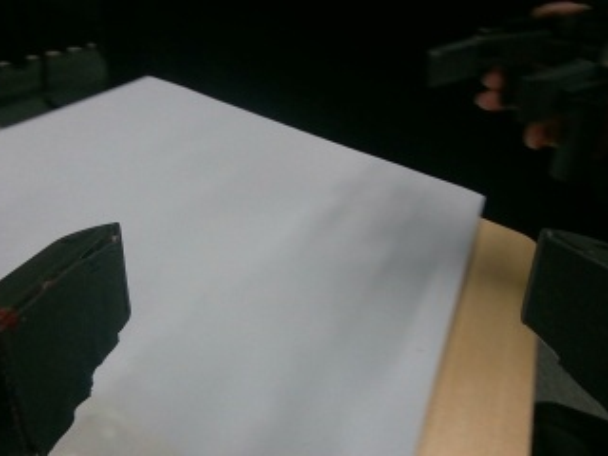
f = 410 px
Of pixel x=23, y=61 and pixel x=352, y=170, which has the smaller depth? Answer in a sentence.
In the comparison between pixel x=23, y=61 and pixel x=352, y=170, the closer to the camera is pixel x=352, y=170.
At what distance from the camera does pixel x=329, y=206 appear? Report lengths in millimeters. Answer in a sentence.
From where the picture was taken, pixel x=329, y=206 is about 432mm away.
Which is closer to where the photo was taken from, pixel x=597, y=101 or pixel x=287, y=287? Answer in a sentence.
Checking pixel x=597, y=101 against pixel x=287, y=287, the one with less depth is pixel x=597, y=101.
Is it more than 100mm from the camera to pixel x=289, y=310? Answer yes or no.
Yes.
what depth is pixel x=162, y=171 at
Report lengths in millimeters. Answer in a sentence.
From the lens, pixel x=162, y=171 is about 432mm away.
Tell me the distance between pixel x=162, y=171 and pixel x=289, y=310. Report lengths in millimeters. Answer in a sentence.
The Euclidean distance from pixel x=162, y=171 to pixel x=289, y=310 measures 220mm.
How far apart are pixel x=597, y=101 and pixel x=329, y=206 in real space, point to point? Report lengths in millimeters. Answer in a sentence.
Going straight from pixel x=597, y=101 to pixel x=329, y=206 covers 251mm.
